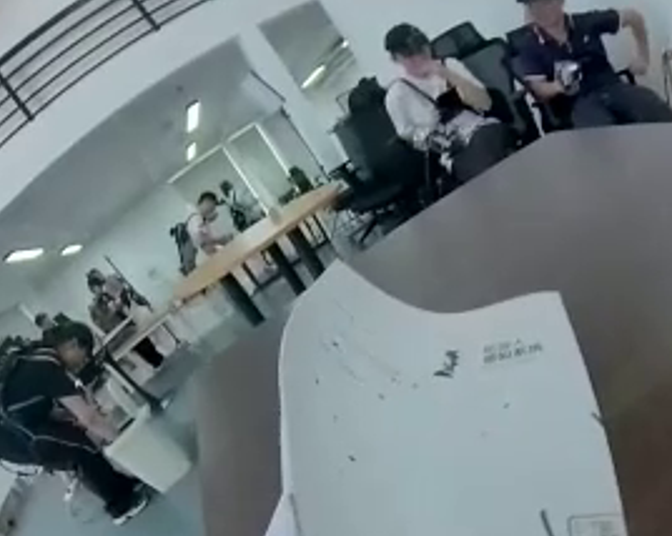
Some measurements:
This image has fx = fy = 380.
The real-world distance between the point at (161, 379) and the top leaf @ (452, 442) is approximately 4.08 m.
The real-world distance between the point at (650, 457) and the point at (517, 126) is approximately 2.45 m.
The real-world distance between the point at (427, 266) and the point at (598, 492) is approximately 0.34 m.
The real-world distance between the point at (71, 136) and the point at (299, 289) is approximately 3.04 m.
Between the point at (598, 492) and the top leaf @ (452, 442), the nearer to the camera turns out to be the point at (598, 492).
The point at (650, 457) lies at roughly 0.13 m from the camera.
